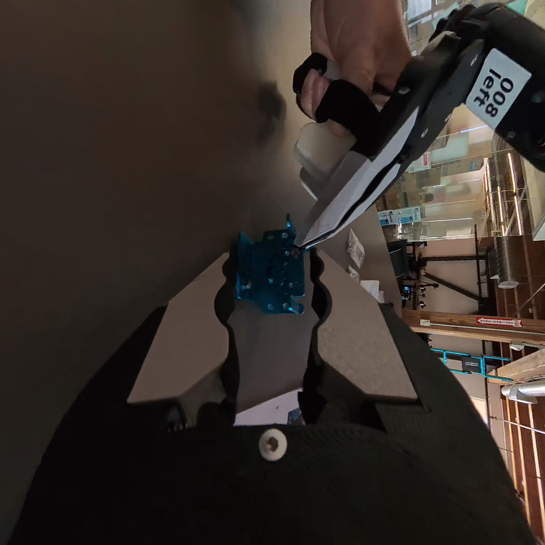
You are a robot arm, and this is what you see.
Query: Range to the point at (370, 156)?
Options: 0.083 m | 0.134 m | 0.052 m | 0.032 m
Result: 0.134 m
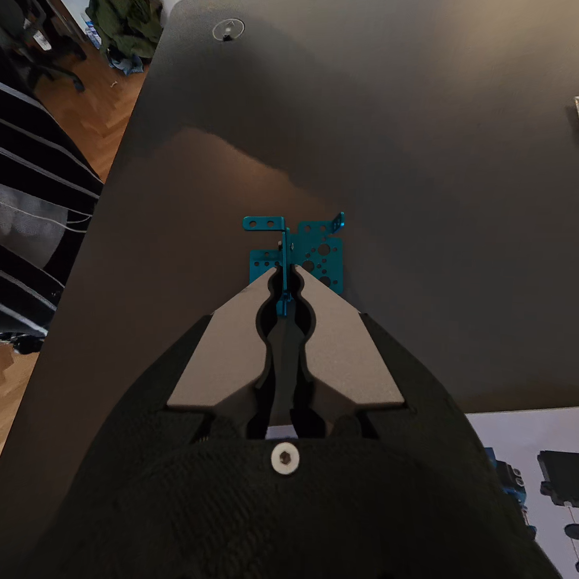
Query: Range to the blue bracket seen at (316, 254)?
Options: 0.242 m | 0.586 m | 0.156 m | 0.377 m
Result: 0.156 m
